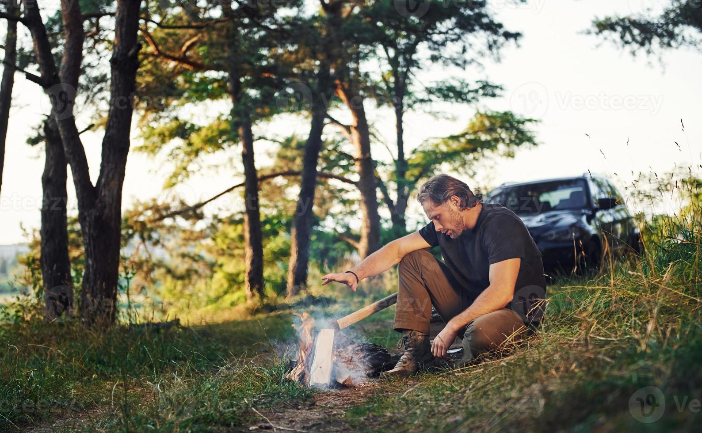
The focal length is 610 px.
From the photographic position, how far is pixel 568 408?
222cm

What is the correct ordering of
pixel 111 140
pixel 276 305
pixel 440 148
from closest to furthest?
pixel 111 140 → pixel 276 305 → pixel 440 148

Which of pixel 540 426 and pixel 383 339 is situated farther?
pixel 383 339

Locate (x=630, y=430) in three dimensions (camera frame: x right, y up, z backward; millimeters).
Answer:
(828, -634, -1811)

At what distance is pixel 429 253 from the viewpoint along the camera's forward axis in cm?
470

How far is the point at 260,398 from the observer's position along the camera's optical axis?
3805 mm

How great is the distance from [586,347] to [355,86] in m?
16.0

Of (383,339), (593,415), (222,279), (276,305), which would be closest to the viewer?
(593,415)

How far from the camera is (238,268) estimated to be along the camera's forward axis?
2573 cm

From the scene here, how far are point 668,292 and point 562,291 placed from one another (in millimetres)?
1285

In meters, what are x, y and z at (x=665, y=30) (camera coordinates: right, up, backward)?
(5.89, 3.48, -11.46)

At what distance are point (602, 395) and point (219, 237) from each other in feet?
74.2

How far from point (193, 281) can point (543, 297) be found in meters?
21.5

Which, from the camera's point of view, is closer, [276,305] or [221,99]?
[276,305]

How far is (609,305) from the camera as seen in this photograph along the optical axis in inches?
151

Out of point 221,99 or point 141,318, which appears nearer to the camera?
point 141,318

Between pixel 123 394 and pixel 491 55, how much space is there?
1349 centimetres

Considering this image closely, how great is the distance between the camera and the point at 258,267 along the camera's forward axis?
16.1m

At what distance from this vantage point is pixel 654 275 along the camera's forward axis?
3.81 metres

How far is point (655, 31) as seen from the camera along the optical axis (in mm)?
11562

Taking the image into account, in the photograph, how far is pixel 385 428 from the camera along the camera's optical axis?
3.10 meters

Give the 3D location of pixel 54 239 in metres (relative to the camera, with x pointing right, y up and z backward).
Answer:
(-5.11, -0.40, -10.52)

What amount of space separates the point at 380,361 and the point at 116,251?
5.01 meters
